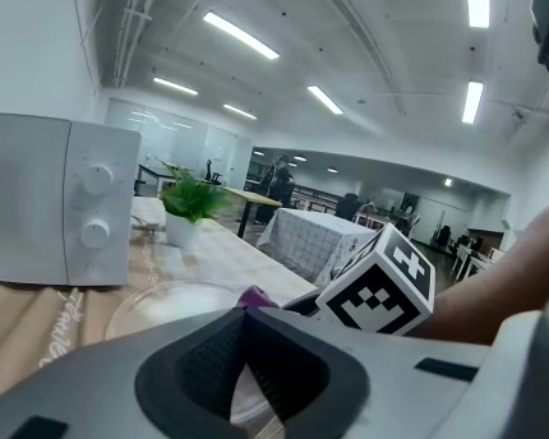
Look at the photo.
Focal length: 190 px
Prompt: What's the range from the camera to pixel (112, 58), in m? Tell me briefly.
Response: 2.42 meters from the camera.

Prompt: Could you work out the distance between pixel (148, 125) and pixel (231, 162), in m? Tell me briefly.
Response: roughly 2.71 meters

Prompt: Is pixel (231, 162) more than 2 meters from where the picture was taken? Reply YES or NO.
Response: YES.

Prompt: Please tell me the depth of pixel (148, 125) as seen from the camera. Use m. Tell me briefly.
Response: About 4.26 meters.

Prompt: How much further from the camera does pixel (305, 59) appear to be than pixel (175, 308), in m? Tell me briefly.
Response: Roughly 2.96 meters farther from the camera.

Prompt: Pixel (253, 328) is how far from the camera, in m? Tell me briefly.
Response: It's about 0.09 meters away.

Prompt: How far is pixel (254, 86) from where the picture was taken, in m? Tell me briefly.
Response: About 4.61 meters.

